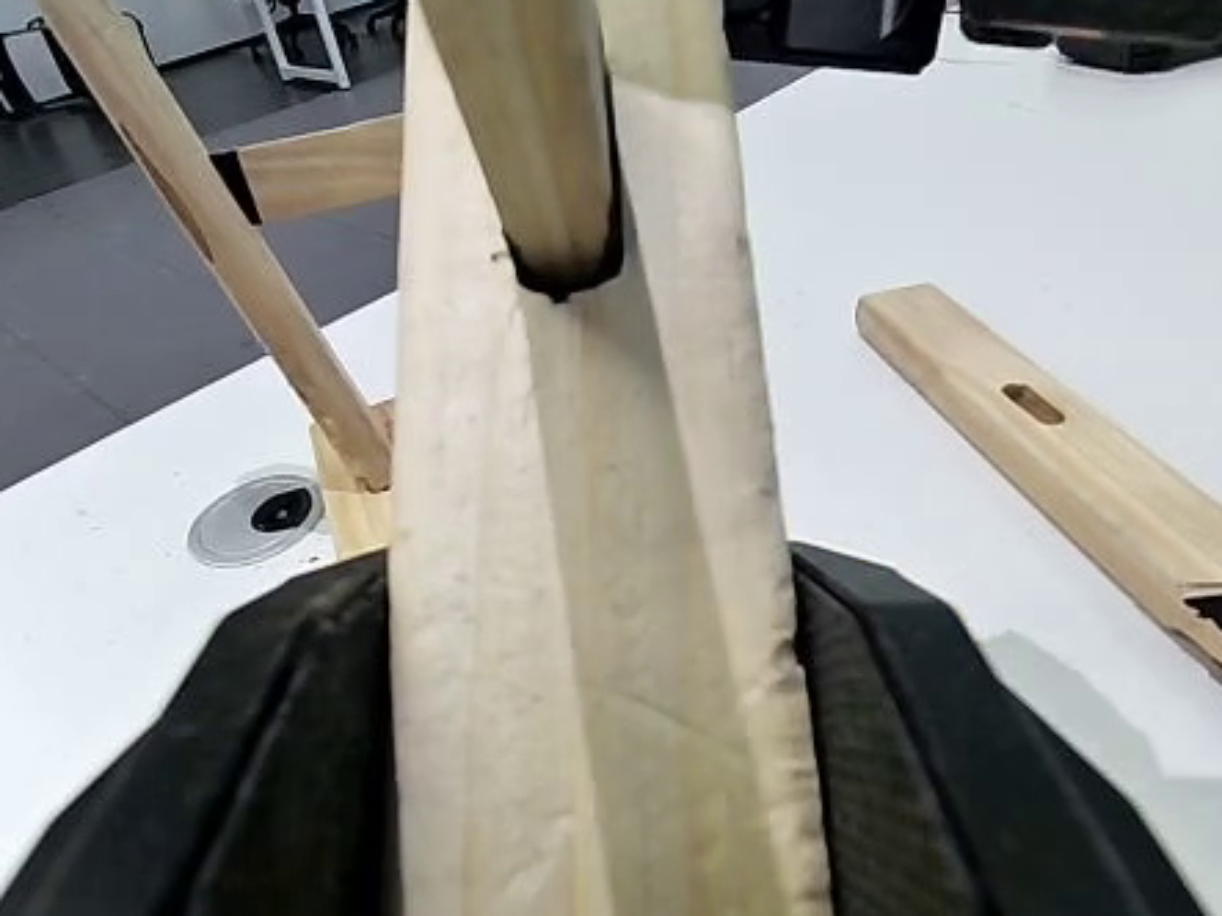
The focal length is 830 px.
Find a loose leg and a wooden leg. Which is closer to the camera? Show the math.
Loose leg: at (1099, 475), depth ≈ 29.5 cm
Wooden leg: at (602, 685), depth ≈ 7.7 cm
Compare the depths: 7.7 < 29.5
Answer: wooden leg
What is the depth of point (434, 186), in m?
0.094
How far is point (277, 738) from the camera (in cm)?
6.2
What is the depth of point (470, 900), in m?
0.073
